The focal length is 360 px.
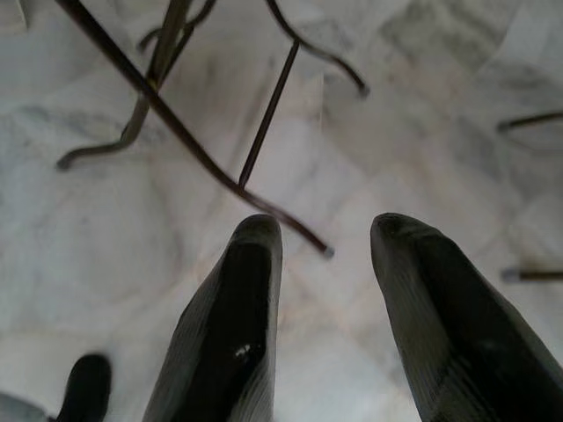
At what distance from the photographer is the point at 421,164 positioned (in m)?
0.842

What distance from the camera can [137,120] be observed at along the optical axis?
73.1cm

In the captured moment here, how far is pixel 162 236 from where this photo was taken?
2.225 feet

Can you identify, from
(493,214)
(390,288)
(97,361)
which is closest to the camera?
(390,288)

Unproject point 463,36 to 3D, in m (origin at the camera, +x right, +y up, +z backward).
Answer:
(0.477, 0.454, -0.929)

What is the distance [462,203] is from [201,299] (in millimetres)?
879

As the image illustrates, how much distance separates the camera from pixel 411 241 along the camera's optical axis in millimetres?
76

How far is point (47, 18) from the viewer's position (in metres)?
0.851

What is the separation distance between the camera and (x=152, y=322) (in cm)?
62.7

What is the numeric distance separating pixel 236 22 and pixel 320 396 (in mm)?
846

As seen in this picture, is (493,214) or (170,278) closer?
(170,278)

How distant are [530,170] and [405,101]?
33.8 cm

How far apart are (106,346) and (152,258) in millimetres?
165

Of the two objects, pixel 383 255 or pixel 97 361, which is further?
pixel 97 361

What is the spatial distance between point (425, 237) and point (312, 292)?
0.624 meters

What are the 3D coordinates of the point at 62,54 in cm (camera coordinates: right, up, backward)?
(-51.6, 36.8, -83.9)

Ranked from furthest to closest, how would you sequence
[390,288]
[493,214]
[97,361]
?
1. [493,214]
2. [97,361]
3. [390,288]

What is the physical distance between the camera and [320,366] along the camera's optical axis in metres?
0.633

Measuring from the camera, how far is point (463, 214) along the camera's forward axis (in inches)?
32.38

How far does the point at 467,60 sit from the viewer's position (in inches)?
35.95

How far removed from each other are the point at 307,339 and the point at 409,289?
61.5cm

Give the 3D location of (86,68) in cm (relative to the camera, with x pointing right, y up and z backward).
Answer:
(-45.3, 33.1, -83.0)
